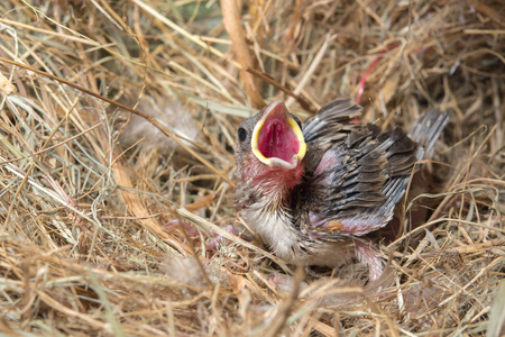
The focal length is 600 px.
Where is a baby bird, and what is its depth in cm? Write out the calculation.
Pixel: (326, 180)
Edge pixels: (238, 200), (429, 153)
Span in the image = sqrt((429 - 238)^2 + (200 - 153)^2) = 197 px
True span: about 5.2 cm
Distance from the camera = focal length * true span / span in the image = 600 * 5.2 / 197 = 15.8 cm
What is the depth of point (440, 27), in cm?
20.7
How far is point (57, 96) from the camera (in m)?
0.181
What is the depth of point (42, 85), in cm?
17.9
